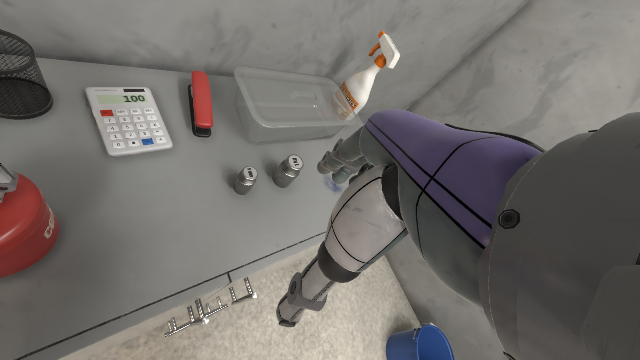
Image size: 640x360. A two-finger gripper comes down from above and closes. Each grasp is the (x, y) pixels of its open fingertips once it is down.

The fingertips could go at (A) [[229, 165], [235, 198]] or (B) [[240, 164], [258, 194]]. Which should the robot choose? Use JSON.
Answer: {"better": "B", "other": "slips"}

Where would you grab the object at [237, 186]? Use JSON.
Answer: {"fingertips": [[232, 173], [258, 188]]}

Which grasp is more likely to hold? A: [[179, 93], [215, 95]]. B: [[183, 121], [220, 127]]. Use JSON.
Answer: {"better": "A", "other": "off_balance"}

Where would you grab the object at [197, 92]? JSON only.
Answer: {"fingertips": [[185, 100], [213, 104]]}

